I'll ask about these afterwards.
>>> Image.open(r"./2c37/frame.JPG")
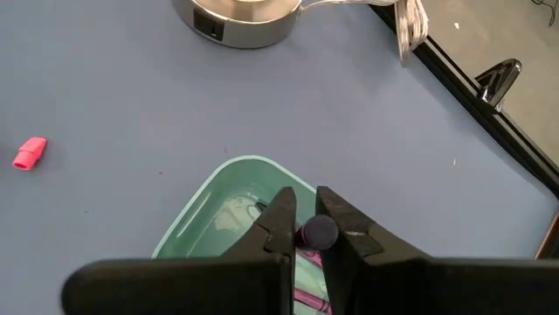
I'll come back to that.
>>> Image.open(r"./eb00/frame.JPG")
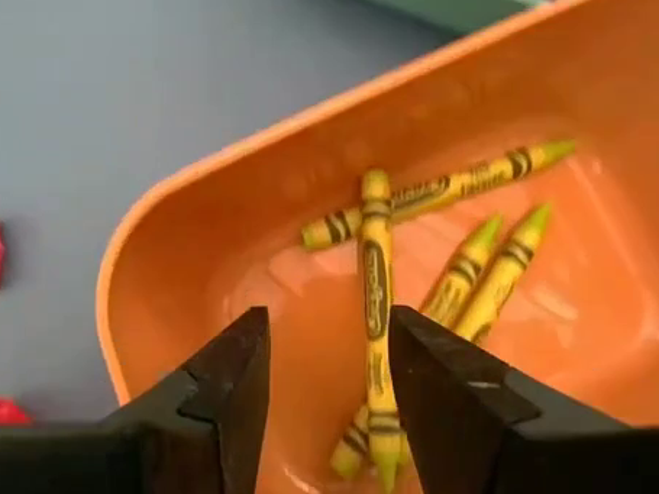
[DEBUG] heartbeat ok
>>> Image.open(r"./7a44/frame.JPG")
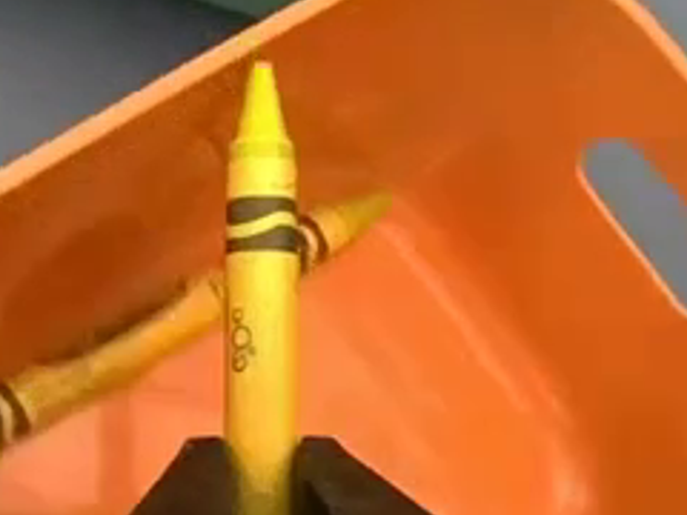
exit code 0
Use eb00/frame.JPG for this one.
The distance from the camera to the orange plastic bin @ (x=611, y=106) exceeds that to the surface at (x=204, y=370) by seven centimetres.
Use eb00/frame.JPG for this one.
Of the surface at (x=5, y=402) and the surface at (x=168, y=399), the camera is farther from the surface at (x=5, y=402).
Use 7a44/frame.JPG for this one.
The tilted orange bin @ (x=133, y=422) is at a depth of fifteen centimetres.
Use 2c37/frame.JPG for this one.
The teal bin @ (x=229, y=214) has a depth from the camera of twenty-two centimetres.
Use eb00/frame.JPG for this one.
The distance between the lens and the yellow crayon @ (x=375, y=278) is fourteen centimetres.
